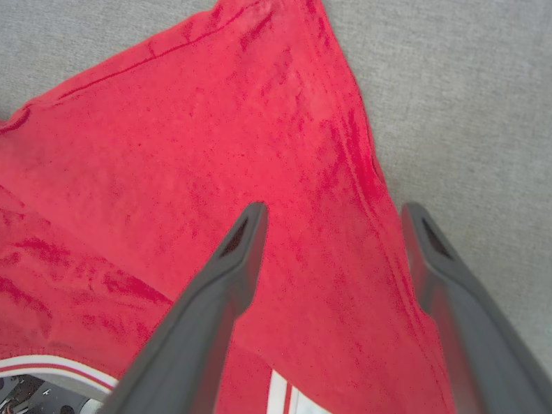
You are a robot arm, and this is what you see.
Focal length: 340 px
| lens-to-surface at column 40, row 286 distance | 247 mm |
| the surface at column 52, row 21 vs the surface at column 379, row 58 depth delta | 48 mm |
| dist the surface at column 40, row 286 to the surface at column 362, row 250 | 212 mm |
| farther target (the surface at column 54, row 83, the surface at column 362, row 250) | the surface at column 54, row 83 |
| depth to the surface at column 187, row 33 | 217 mm |
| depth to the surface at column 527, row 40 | 177 mm |
